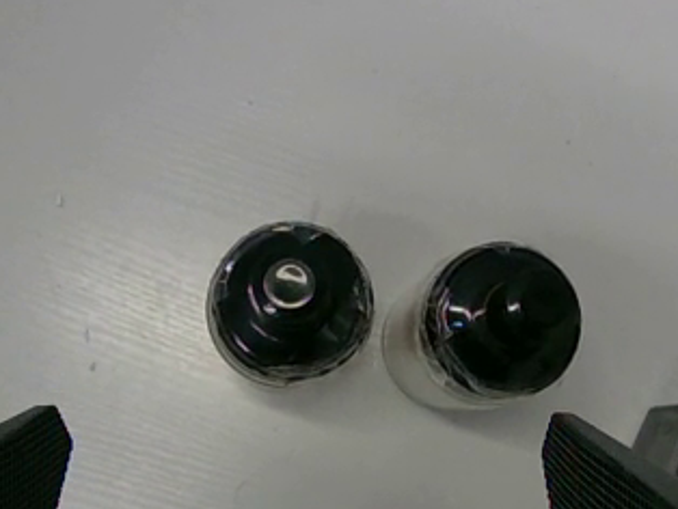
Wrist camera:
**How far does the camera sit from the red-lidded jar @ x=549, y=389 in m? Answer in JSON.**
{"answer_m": null}

